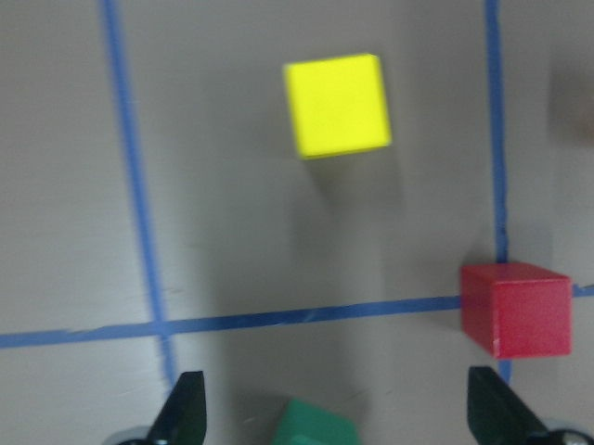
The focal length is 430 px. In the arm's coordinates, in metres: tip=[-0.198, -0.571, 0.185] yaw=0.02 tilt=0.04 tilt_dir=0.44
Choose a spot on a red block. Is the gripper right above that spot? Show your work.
Red block: at (516, 303)
Where the gripper would land: (307, 274)
Error right in the picture: about 0.146 m
Error up in the picture: about -0.014 m
Picture right, in the arm's axes = (cos(yaw), sin(yaw)) = (cos(0.02), sin(0.02)) = (1.000, 0.020)
Picture up, in the arm's axes = (-sin(yaw), cos(yaw)) = (-0.020, 1.000)
Move = error right * picture right + error up * picture up = 0.146 * (1.000, 0.020) + (-0.014) * (-0.020, 1.000) = (0.146, -0.011) m
Goal = tip + move = (-0.198, -0.571) + (0.146, -0.011) = (-0.052, -0.582) m
Length of the move = sqrt(0.146^2 + (-0.011)^2) = 0.146 m
Lined up (within 0.02 m)? 0.146 >= 0.02, so no
